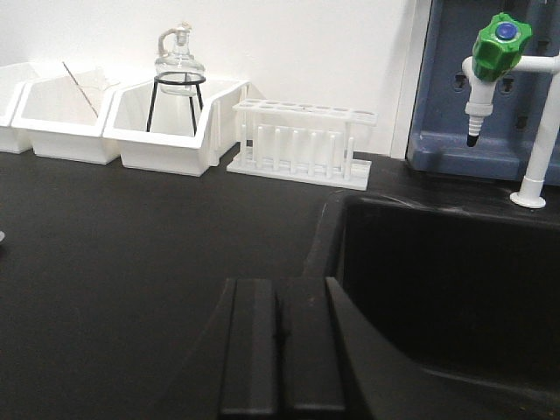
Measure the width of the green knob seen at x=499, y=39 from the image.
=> 4.9 centimetres.
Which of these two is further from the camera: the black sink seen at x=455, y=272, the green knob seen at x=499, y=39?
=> The black sink.
